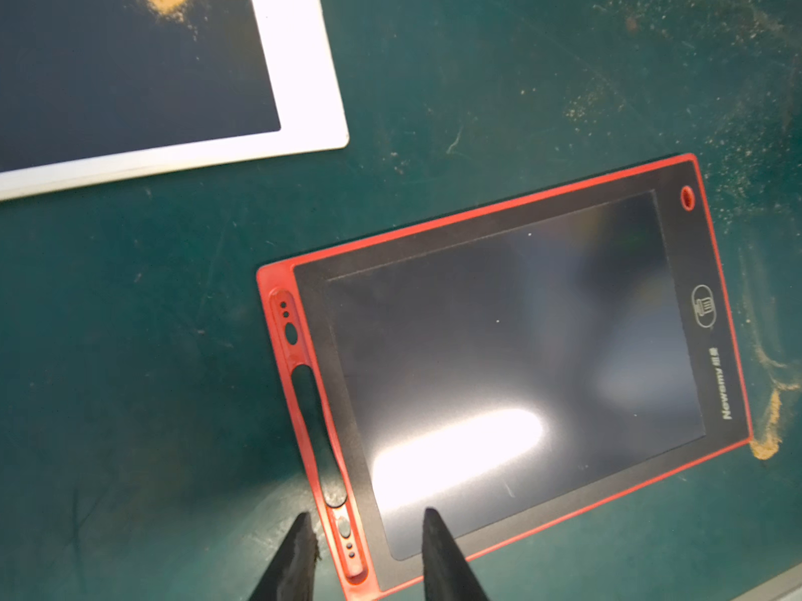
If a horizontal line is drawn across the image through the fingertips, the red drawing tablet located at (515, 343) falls above it.
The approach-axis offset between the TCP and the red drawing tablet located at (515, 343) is 7.5 cm.
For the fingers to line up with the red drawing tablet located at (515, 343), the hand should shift 7.0 cm to the right.
